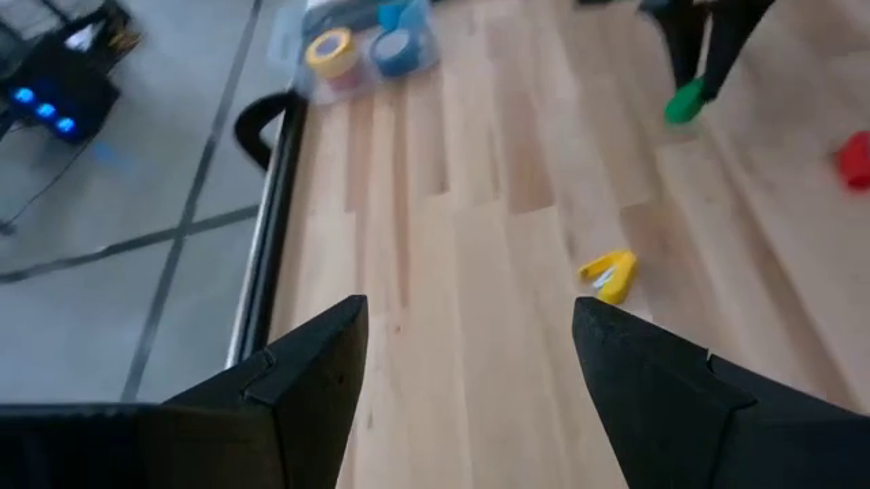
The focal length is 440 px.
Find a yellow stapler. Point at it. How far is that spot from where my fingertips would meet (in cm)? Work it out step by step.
Where the fingertips would meet: at (478, 325), depth ≈ 11.0 cm
Yellow stapler: at (615, 266), depth ≈ 31.1 cm
Ahead = object depth − fingertip depth = 31.1 − 11.0 = 20.1 cm
Right of the fingertips ≈ 11.5 cm
Down from the fingertips ≈ -0.6 cm
Distance = √(ahead² + right² + down²) = √(20.1² + 11.5² + (-0.6)²) = 23.2 cm
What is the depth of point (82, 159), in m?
2.74
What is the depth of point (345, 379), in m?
0.08
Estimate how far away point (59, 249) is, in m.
2.30
